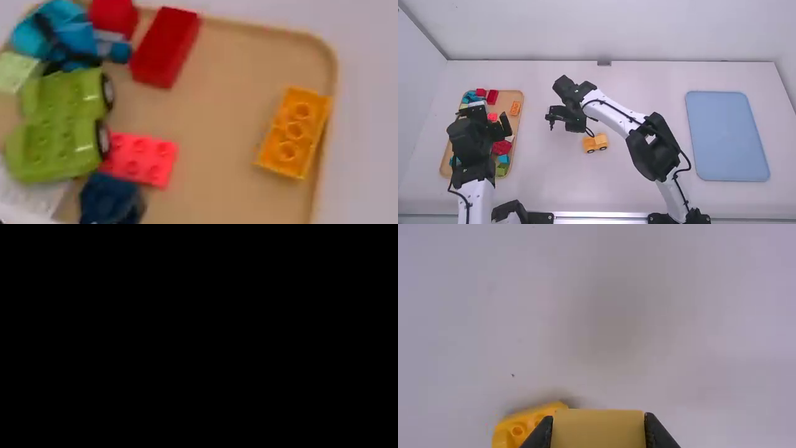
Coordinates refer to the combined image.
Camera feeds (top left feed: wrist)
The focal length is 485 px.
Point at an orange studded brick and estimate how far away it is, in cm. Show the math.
Location: (293, 133)
Edges: (270, 123), (320, 142)
Span in the image = √((320 - 270)² + (142 - 123)²) = 53 px
Real span ≈ 3.5 cm
Distance = focal length · real span / span in the image = 485 · 3.5 / 53 = 32.0 cm
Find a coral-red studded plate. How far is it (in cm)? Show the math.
Location: (141, 157)
Edges: (109, 150), (172, 167)
Span in the image = √((172 - 109)² + (167 - 150)²) = 65 px
Real span ≈ 4.5 cm
Distance = focal length · real span / span in the image = 485 · 4.5 / 65 = 33.6 cm
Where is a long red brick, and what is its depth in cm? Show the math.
Location: (166, 46)
Edges: (146, 84), (183, 9)
Span in the image = √((183 - 146)² + (84 - 9)²) = 84 px
Real span ≈ 6.8 cm
Distance = focal length · real span / span in the image = 485 · 6.8 / 84 = 39.3 cm
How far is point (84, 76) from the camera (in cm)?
34.2
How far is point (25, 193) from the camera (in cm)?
31.0
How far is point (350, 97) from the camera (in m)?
0.363
